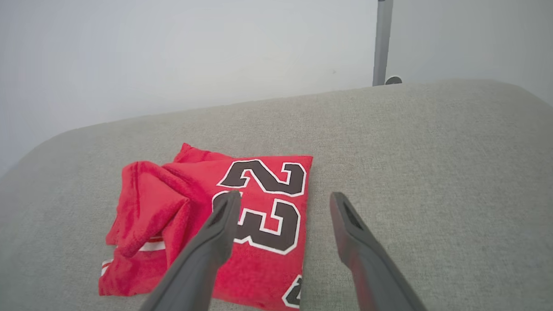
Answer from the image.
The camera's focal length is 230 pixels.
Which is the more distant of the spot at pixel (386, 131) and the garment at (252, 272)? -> the spot at pixel (386, 131)
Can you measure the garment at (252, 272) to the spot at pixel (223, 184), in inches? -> around 3.2 inches
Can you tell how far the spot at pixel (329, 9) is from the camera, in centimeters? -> around 50.4 centimeters
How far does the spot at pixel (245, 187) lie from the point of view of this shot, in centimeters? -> around 20.8 centimeters
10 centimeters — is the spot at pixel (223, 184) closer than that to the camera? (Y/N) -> N
